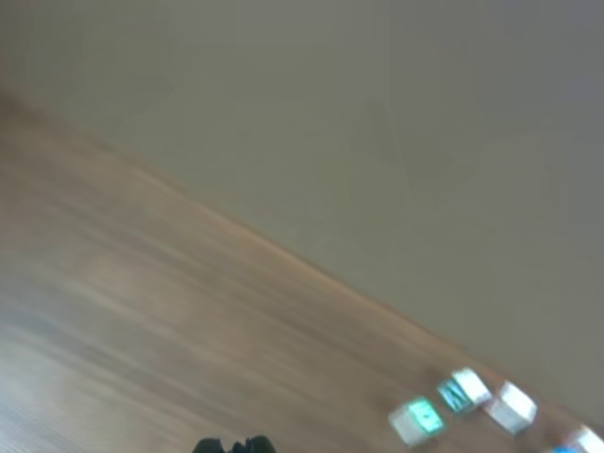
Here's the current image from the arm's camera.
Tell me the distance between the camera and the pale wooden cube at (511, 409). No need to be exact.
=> 53 centimeters or so.
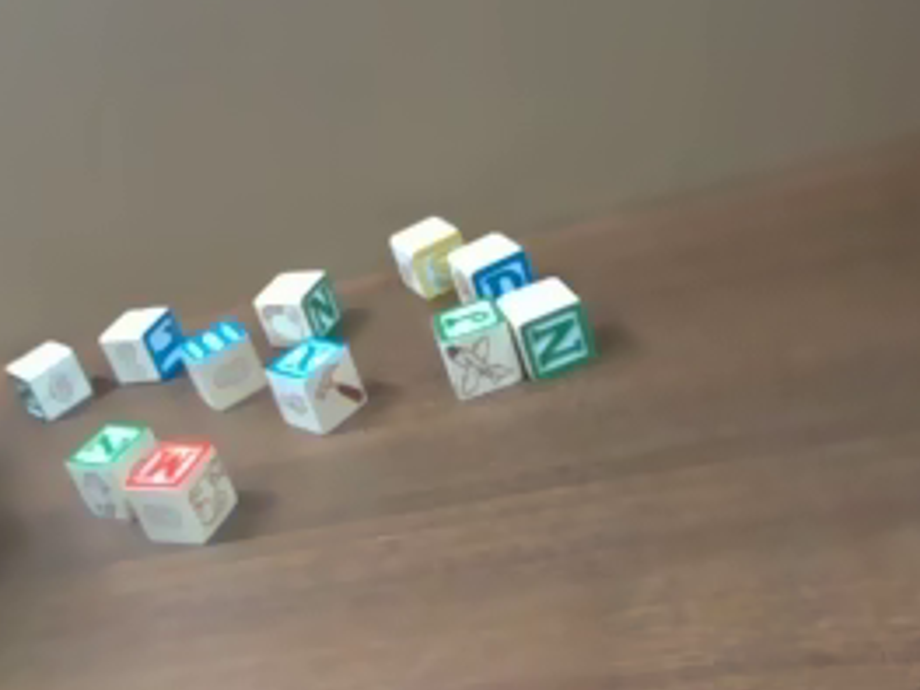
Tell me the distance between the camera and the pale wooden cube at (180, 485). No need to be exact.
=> 45 centimeters or so.
